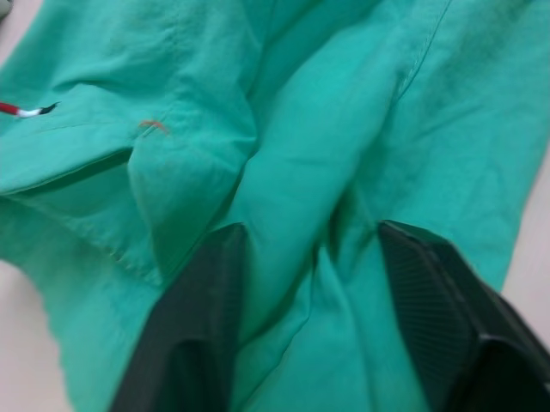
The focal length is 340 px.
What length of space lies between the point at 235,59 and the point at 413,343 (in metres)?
0.096

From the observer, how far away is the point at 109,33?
4.65 inches

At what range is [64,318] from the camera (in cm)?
10.8

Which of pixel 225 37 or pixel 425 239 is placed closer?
pixel 425 239

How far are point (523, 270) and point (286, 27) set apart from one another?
11.1 centimetres

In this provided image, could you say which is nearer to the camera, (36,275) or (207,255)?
(207,255)

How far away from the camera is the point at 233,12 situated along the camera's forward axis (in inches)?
4.24

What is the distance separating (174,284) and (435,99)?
92 mm

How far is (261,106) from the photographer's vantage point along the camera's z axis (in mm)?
118

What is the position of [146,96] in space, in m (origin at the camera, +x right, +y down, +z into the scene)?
(-0.042, -0.035, 0.109)

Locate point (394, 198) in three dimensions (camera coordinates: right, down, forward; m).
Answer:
(0.035, -0.002, 0.099)

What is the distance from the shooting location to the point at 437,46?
10.3 centimetres

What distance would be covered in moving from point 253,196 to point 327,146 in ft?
0.083

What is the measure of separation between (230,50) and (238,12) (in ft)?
0.041

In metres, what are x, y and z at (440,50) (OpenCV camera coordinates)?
(0.051, -0.048, 0.103)

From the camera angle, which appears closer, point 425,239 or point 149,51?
point 425,239

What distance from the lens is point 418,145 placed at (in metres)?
0.102

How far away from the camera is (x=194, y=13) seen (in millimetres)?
107

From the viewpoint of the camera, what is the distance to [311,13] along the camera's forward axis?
118mm

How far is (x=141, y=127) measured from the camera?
0.309ft

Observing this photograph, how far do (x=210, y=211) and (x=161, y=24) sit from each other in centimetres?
6.5
